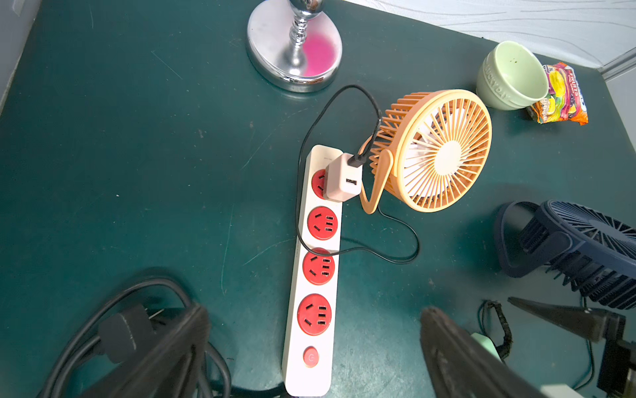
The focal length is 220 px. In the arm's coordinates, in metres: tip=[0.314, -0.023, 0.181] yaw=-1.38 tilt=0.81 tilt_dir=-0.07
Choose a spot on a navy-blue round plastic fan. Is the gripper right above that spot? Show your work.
Navy-blue round plastic fan: at (570, 238)
Spot straight below the gripper: (276, 287)
Offset right in the picture ≈ 0.335 m
Offset up in the picture ≈ 0.048 m
Picture right, in the arm's axes = (cos(yaw), sin(yaw)) = (cos(-1.38), sin(-1.38)) = (0.190, -0.982)
Picture up, in the arm's axes = (-sin(yaw), cos(yaw)) = (0.982, 0.190)
Move = offset right * picture right + offset up * picture up = 0.335 * (0.190, -0.982) + 0.048 * (0.982, 0.190) = (0.111, -0.320) m
Target = tip + move = (0.314, -0.023) + (0.111, -0.320) = (0.425, -0.343) m
Length of the move = sqrt(0.111^2 + (-0.320)^2) = 0.339 m
Lined up (within 0.02 m)? 0.339 >= 0.02, so no
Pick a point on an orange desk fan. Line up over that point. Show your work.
Orange desk fan: at (431, 144)
Spot straight below the gripper: (276, 287)
Offset right in the picture ≈ 0.146 m
Offset up in the picture ≈ 0.135 m
Picture right, in the arm's axes = (cos(yaw), sin(yaw)) = (cos(-1.38), sin(-1.38)) = (0.190, -0.982)
Picture up, in the arm's axes = (-sin(yaw), cos(yaw)) = (0.982, 0.190)
Move = offset right * picture right + offset up * picture up = 0.146 * (0.190, -0.982) + 0.135 * (0.982, 0.190) = (0.160, -0.118) m
Target = tip + move = (0.314, -0.023) + (0.160, -0.118) = (0.474, -0.141) m
Length of the move = sqrt(0.160^2 + (-0.118)^2) = 0.199 m
Lined up before moving (within 0.02 m)? 0.199 >= 0.02, so no
